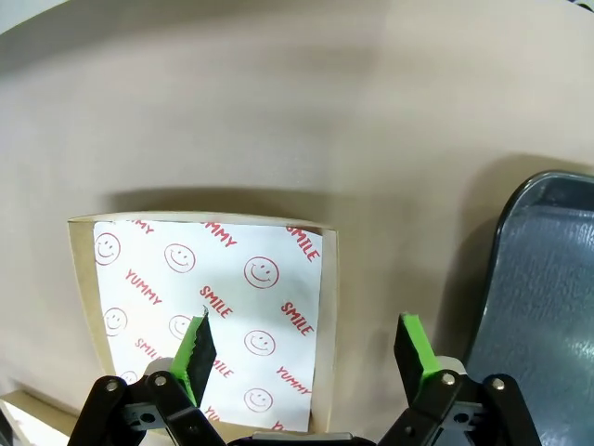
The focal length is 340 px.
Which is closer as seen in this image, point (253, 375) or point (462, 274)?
point (462, 274)

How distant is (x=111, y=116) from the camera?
0.154 m

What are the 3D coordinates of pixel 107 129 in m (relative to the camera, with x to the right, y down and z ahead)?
(-0.103, -0.055, 0.156)

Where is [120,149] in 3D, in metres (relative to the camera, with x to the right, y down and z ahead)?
(-0.095, -0.044, 0.159)

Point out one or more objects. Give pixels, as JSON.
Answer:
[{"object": "empty lined box", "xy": [213, 306]}]

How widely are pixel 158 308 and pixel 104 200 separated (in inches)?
2.73

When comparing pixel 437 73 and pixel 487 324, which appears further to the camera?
pixel 487 324

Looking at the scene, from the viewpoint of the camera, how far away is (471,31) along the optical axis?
4.92 inches

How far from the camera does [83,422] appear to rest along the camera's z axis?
2.66 inches

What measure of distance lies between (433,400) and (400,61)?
0.135 metres

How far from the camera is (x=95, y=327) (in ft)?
0.550

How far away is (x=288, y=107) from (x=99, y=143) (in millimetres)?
106

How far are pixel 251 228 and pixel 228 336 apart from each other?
0.221 feet

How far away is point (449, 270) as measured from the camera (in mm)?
159

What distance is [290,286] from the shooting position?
170 mm

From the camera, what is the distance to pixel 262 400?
195 mm

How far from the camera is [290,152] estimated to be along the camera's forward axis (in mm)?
151

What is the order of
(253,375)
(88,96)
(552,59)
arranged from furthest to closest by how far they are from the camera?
(253,375), (88,96), (552,59)
